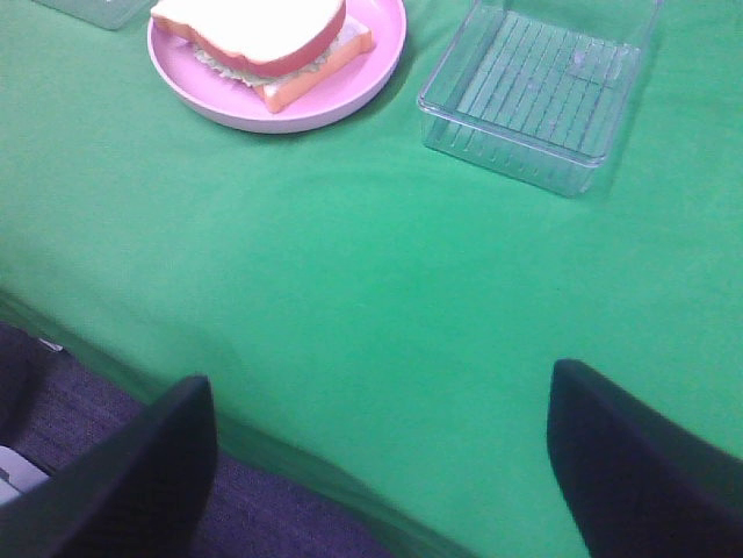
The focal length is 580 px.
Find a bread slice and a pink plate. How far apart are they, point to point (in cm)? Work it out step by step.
Bread slice: pixel (354, 41), depth: about 47.0 cm
Pink plate: pixel (223, 99), depth: about 45.2 cm
Difference across the image: about 11.4 cm
Depth difference = 47.0 - 45.2 = 1.8 cm
Total distance = sqrt(difference across the image^2 + depth difference^2) = sqrt(11.4^2 + 1.8^2) = 11.5 cm
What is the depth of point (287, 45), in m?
0.420
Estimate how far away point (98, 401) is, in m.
1.132
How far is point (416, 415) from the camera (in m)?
0.340
